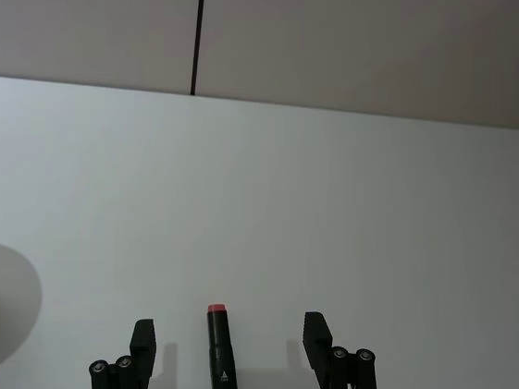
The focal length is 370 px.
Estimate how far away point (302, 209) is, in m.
0.336
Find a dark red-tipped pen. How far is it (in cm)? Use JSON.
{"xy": [221, 354], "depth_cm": 23.8}
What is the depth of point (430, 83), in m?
0.384
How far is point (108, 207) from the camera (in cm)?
30.3
